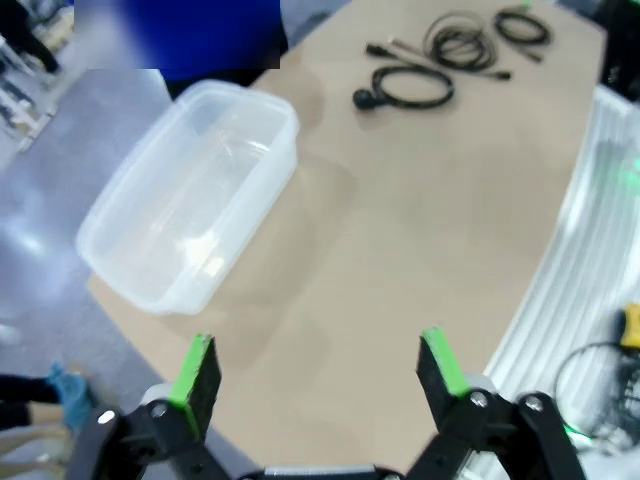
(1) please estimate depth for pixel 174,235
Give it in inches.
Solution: approximately 21.3in
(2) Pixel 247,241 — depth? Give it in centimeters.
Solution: approximately 52.0cm
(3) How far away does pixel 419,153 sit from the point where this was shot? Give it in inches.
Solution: approximately 21.3in
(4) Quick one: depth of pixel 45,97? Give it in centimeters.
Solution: approximately 245.5cm
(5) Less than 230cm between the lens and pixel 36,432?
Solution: yes
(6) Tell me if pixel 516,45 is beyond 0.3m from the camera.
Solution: yes
